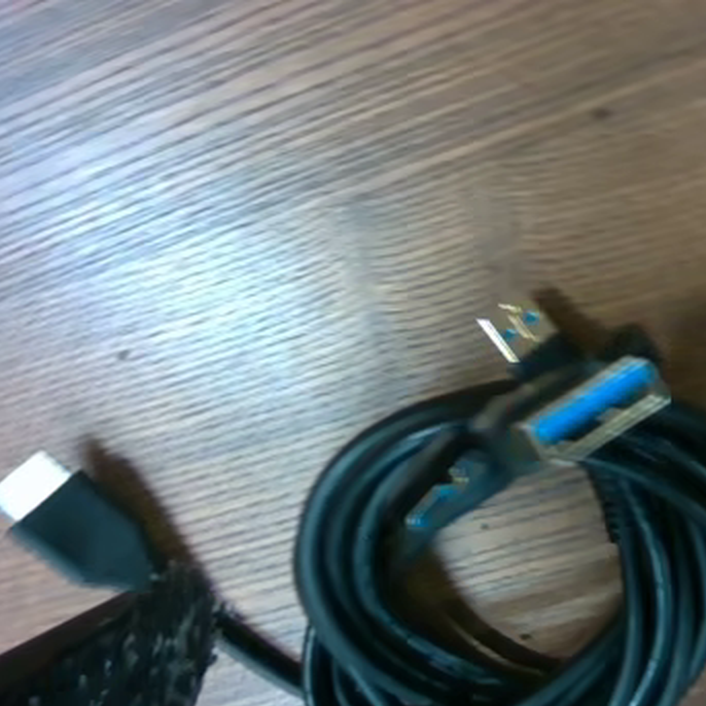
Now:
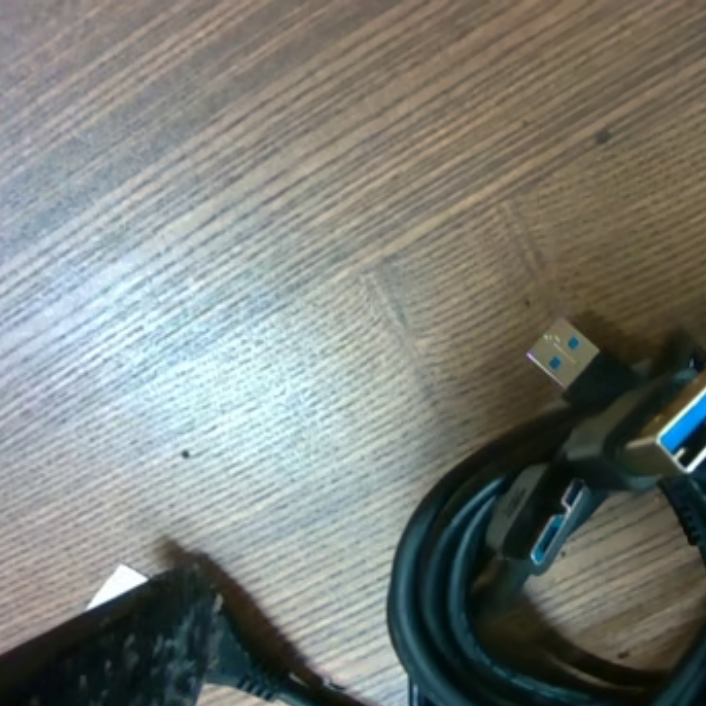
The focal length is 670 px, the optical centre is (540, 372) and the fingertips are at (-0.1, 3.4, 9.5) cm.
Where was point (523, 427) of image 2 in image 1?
[462, 391]
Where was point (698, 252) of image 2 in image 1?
[676, 251]
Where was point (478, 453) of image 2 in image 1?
[411, 409]
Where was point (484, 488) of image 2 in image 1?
[402, 447]
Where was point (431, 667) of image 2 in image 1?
[328, 616]
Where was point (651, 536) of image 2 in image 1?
[576, 525]
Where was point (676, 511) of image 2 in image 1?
[602, 505]
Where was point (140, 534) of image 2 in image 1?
[64, 427]
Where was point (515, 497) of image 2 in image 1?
[420, 459]
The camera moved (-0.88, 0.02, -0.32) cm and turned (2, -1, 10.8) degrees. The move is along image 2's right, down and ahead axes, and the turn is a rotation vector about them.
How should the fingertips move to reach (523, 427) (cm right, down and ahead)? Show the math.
Match in image 1: (462, 391)
Lens distortion: small
Without the rotation = (462, 391) rotated by (-2, 1, -10.8) degrees = (481, 427)
Parallax in x = 481 − 523 = -42 px
Pixels from centre = 481 − 540 = -59 px
Depth = (focal length × move right − pixels from centre × move ahead) ÷ parallax = (670 × (-0.88) − (-59) × (-0.32)) ÷ (-42) = (-589.6 − 18.88) ÷ (-42) = -608.48 ÷ (-42) = 14.5 cm
Right of the camera = (x − centre x) × depth ÷ focal length = (523 − 540) × 14.5 ÷ 670 = -0.4 cm
Down from the camera = (y − centre y) × depth ÷ focal length = (427 − 372) × 14.5 ÷ 670 = 1.2 cm
From the fingertips = (right, down, depth) − fingertips = (-0.4, 1.2, 14.5) − (-0.1, 3.4, 9.5) = (-0.3, -2.2, 5.0) cm
Would the fingertips close on that exact spot? no
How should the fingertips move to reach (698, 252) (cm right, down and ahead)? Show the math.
Match in image 1: (676, 251)
Lens distortion: small
Without the rotation = (676, 251) rotated by (-2, 1, -10.8) degrees = (664, 250)
Parallax in x = 664 − 698 = -34 px
Pixels from centre = 664 − 540 = 124 px
Depth = (focal length × move right − pixels from centre × move ahead) ÷ parallax = (670 × (-0.88) − 124 × (-0.32)) ÷ (-34) = (-589.6 − (-39.68)) ÷ (-34) = -549.92 ÷ (-34) = 16.2 cm
Right of the camera = (x − centre x) × depth ÷ focal length = (698 − 540) × 16.2 ÷ 670 = 3.8 cm
Down from the camera = (y − centre y) × depth ÷ focal length = (252 − 372) × 16.2 ÷ 670 = -2.9 cm
From the fingertips = (right, down, depth) − fingertips = (3.8, -2.9, 16.2) − (-0.1, 3.4, 9.5) = (3.9, -6.3, 6.7) cm
Would the fingertips close on that exact spot? no
